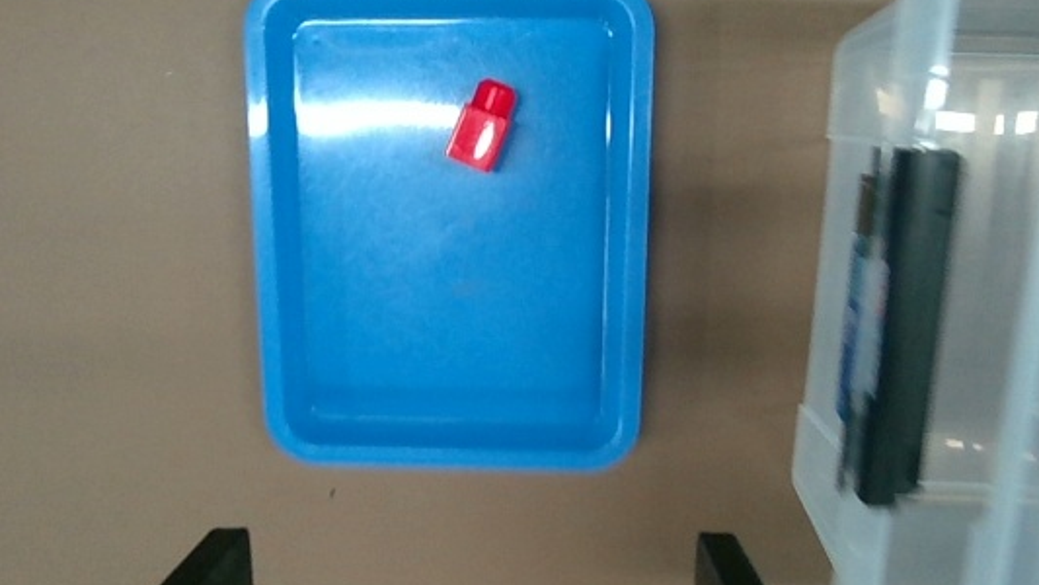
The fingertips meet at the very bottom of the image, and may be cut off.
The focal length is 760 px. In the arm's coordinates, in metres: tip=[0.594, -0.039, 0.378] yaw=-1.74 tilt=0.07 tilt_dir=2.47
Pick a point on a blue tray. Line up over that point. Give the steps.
Blue tray: at (451, 311)
Going straight down, the gripper lands at: (523, 300)
Error right in the picture ≈ -0.052 m
Error up in the picture ≈ -0.007 m
Picture right, in the arm's axes = (cos(yaw), sin(yaw)) = (cos(-1.74), sin(-1.74)) = (-0.168, -0.986)
Picture up, in the arm's axes = (-sin(yaw), cos(yaw)) = (0.986, -0.168)
Move = error right · picture right + error up · picture up = -0.052 · (-0.168, -0.986) + (-0.007) · (0.986, -0.168) = (0.002, 0.052) m
Target = tip + move = (0.594, -0.039) + (0.002, 0.052) = (0.596, 0.013) m
Length of the move = √(0.002² + 0.052²) = 0.052 m
Lined up to begin with (within 0.02 m)? 0.052 ≥ 0.02, so no
